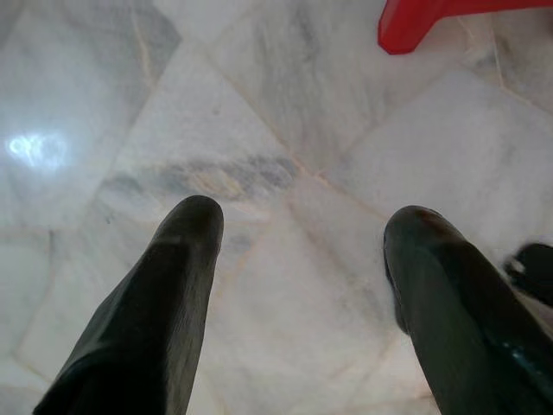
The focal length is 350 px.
Along the camera's viewing axis, point (342, 118) is 25 in out.
The distance from the camera to point (137, 34) is 27 in.
From where the picture was taken, point (149, 58) is about 27 in away.
Between point (371, 134) and point (518, 68), the distance is 11 in.
distance from point (123, 49) to point (342, 118) is roughly 18 in
From the camera's viewpoint, the farther of point (123, 49) and point (518, 68) is point (123, 49).
